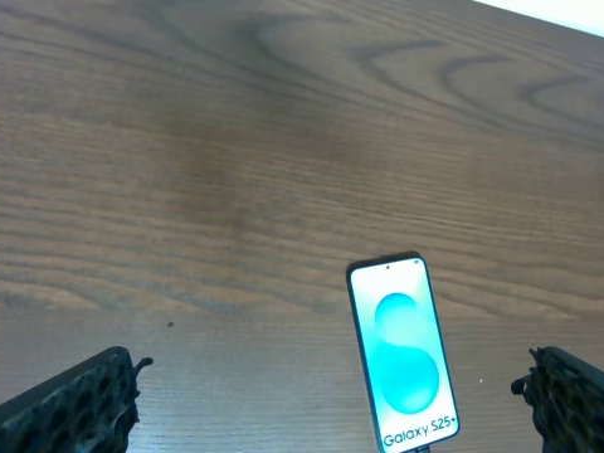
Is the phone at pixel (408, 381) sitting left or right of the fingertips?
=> Going by the photo, right.
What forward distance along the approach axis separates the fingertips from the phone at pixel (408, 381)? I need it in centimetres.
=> Still 18.1 centimetres.
